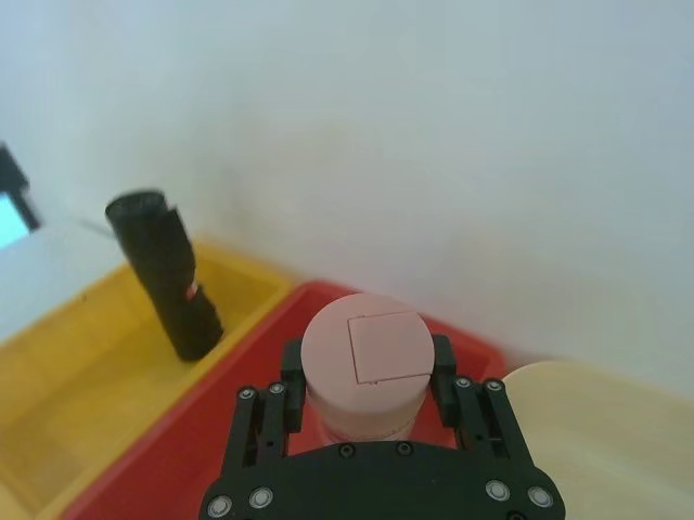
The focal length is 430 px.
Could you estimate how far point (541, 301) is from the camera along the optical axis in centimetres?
28.5

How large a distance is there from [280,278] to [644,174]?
0.261 meters

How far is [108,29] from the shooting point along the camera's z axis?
1.210 ft

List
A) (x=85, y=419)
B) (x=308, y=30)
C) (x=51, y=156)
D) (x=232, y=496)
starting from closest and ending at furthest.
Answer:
(x=232, y=496)
(x=308, y=30)
(x=85, y=419)
(x=51, y=156)

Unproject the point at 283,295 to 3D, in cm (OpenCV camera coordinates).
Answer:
(-5.2, 2.7, 33.6)

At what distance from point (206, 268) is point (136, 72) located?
189 millimetres

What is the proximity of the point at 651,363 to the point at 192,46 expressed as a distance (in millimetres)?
392

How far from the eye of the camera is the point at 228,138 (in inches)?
14.53

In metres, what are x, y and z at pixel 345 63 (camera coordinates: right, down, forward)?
(-0.002, -0.124, 0.266)

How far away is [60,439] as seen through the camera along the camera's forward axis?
31.3 cm

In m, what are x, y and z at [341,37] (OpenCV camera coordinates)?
(-0.005, -0.136, 0.258)

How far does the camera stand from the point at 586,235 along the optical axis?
239 mm

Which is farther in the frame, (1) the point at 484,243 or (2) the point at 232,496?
(1) the point at 484,243

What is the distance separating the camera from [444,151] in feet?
0.860

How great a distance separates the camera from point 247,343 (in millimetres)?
299

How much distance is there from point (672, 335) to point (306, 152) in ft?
0.876

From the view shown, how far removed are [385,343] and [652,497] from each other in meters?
0.222

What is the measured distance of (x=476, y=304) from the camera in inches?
12.50

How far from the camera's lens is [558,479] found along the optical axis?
263 millimetres

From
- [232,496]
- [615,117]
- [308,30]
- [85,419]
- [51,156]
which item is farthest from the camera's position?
[51,156]

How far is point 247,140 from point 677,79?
288 mm

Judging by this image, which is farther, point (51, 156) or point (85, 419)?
point (51, 156)

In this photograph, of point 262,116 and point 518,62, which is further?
point 262,116
